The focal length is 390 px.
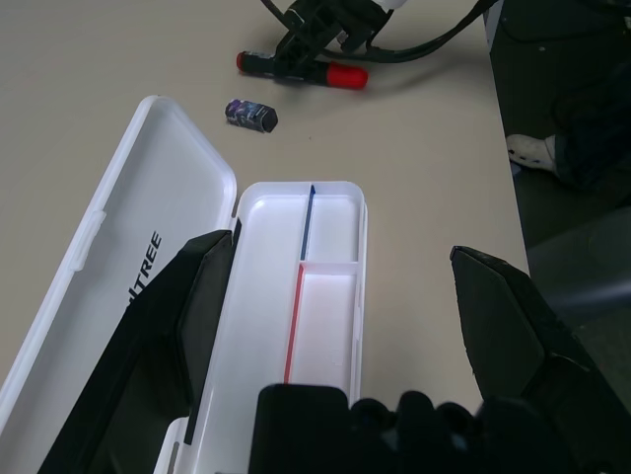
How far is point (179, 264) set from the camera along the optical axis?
0.318ft

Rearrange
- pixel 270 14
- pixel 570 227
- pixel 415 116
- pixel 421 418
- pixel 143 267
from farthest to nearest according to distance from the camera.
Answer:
pixel 570 227 → pixel 270 14 → pixel 415 116 → pixel 143 267 → pixel 421 418

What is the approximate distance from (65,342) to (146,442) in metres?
0.10

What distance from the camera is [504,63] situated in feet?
4.68

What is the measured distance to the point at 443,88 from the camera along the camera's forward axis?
0.31m

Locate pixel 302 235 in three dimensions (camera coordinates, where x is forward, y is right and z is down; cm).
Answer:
(25.7, -0.8, -0.2)

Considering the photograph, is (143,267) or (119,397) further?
(143,267)

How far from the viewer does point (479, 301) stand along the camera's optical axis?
101 millimetres

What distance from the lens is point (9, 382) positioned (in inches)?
5.24

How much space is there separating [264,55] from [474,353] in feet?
1.06

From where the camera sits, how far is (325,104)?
1.071 ft

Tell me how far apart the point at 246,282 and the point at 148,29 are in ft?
1.19

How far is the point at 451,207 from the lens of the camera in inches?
9.98

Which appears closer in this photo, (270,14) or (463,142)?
(463,142)

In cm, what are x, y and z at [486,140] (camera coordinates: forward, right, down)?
(27.7, 12.3, -7.0)

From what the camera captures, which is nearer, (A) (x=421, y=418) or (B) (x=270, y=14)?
(A) (x=421, y=418)

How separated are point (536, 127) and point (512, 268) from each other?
138.6cm

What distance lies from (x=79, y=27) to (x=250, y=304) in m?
0.46

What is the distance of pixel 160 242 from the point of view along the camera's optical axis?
0.21m

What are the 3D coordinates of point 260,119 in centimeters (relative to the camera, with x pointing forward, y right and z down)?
(31.0, -4.3, -9.4)

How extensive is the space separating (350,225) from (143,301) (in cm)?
18.4

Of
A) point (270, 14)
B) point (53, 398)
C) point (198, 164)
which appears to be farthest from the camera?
point (270, 14)

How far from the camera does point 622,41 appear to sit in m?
1.38
